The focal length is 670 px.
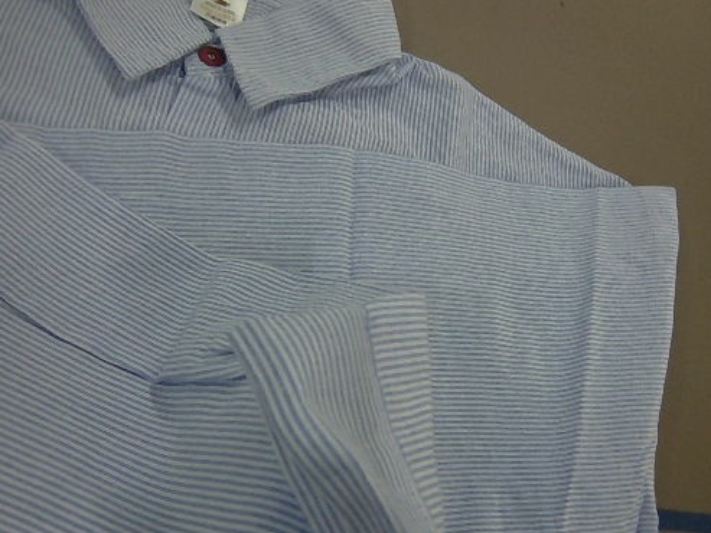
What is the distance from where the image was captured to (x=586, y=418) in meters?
0.32

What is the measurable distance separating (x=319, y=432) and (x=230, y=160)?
0.17 meters

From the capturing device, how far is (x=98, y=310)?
10.68 inches

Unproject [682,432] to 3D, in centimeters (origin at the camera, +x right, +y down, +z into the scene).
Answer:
(17.0, 8.6, 34.0)

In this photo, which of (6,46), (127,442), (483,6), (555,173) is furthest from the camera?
(483,6)

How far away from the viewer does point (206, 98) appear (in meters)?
0.33

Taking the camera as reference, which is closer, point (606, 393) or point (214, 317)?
point (214, 317)

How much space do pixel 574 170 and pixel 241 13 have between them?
0.20m

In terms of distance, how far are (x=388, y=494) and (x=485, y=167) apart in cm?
22.7

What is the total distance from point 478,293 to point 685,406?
13.0 centimetres

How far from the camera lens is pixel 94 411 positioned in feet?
0.84

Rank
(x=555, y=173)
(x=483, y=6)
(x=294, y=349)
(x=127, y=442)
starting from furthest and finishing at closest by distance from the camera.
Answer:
(x=483, y=6) > (x=555, y=173) > (x=127, y=442) > (x=294, y=349)

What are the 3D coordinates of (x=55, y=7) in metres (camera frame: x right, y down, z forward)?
(-0.140, -0.121, 0.320)

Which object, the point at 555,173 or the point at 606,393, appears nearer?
the point at 606,393

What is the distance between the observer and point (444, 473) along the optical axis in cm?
28.7

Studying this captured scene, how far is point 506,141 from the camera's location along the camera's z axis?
0.38 metres

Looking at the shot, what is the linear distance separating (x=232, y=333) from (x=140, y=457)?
0.280ft

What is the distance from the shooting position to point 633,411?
323 mm

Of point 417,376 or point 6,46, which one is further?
point 6,46

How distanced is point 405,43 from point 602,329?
19.1 centimetres

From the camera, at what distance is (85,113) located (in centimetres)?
30.4

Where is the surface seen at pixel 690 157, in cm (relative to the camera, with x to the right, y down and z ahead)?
(21.4, -7.0, 42.2)

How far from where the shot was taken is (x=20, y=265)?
0.27 m
